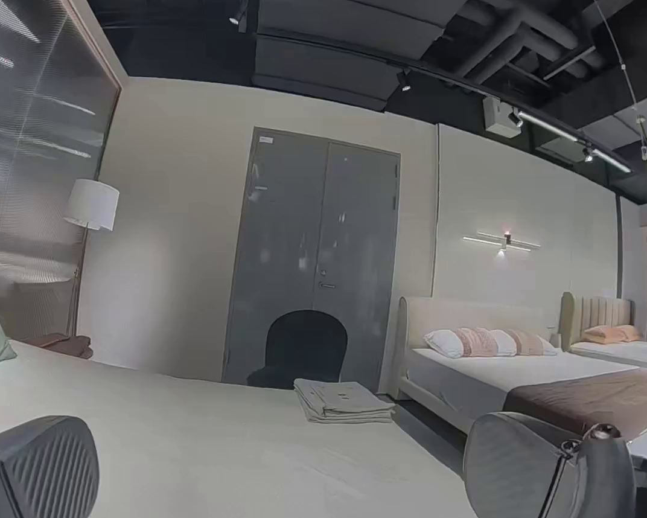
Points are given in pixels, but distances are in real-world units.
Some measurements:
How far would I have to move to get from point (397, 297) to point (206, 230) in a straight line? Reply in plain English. Roughly 1.84 m.
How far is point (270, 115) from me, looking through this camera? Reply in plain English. 3.02 m or so.
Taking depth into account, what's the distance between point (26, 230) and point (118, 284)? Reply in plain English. It comes to 1.04 m.
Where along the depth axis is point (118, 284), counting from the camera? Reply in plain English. The camera is 2.59 m from point (118, 284).
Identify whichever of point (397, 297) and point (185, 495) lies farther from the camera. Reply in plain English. It would be point (397, 297).
